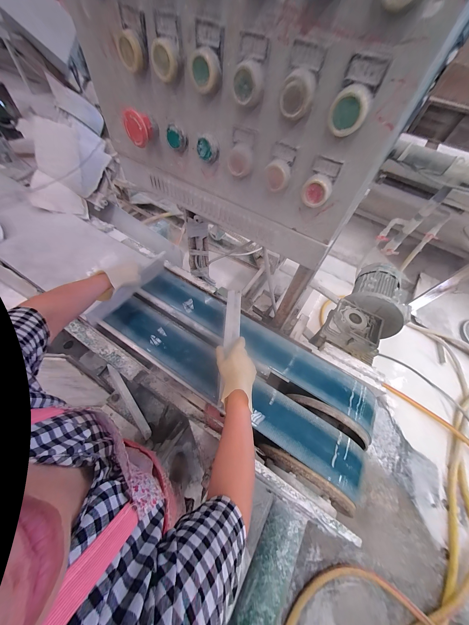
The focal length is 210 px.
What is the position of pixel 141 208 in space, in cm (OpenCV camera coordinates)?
(-90.5, -100.9, 200.5)

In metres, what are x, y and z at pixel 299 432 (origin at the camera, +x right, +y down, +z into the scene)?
(0.163, 0.301, 0.520)

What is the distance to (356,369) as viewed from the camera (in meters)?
0.659

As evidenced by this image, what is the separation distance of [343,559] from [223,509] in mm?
1209

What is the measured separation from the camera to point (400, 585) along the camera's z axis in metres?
0.921

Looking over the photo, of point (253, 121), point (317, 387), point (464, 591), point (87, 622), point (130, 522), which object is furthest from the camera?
point (464, 591)

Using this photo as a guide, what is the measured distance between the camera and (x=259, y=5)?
0.165m

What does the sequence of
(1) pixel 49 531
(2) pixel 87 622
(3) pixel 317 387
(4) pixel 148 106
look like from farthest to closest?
(3) pixel 317 387 → (4) pixel 148 106 → (2) pixel 87 622 → (1) pixel 49 531

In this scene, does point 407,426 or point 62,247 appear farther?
point 407,426

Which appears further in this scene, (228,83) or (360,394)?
(360,394)

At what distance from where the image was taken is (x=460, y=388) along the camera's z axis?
1.424m

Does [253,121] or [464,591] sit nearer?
[253,121]

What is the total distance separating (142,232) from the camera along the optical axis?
1.077 meters

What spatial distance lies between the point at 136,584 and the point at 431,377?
2.054 metres

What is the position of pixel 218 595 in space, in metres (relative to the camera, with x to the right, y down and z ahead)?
(-0.014, 0.253, 0.185)

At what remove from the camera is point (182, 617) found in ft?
0.509

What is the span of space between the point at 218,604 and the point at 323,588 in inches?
48.61

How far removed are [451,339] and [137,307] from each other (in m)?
2.243

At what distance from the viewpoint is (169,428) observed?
83.0 centimetres

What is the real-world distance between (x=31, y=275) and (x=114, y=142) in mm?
610

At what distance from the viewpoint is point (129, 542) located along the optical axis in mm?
183

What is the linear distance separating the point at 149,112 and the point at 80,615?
1.599 feet

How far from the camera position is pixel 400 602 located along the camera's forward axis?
0.841 meters
